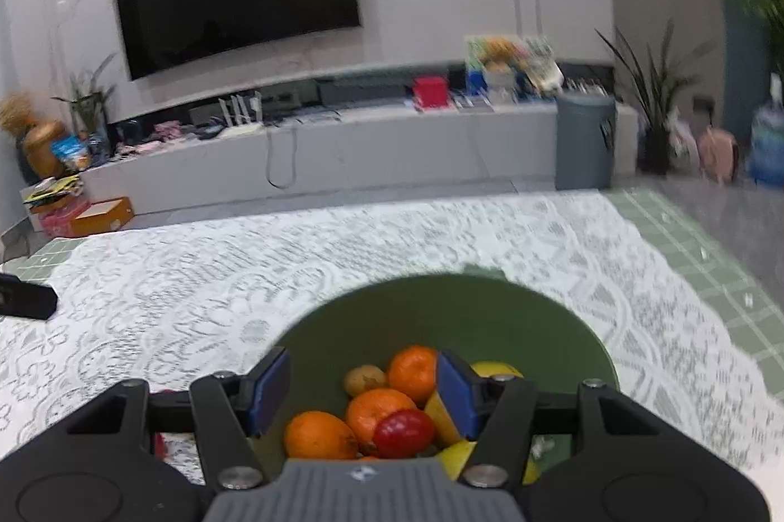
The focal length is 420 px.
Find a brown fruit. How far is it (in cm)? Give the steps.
Location: (365, 379)
Edges: (343, 386), (384, 372)
Size in the image = √((384 − 343)² + (386 − 372)²) = 43 px
Real size ≈ 3.0 cm
Distance from the camera = focal length × real size ÷ size in the image = 420 × 3.0 ÷ 43 = 29.3 cm
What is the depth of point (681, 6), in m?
1.346
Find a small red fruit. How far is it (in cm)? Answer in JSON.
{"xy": [404, 433], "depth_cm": 20.5}
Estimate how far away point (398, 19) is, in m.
1.648
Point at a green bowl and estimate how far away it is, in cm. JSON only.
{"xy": [444, 312], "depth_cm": 28.8}
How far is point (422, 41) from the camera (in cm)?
169.4
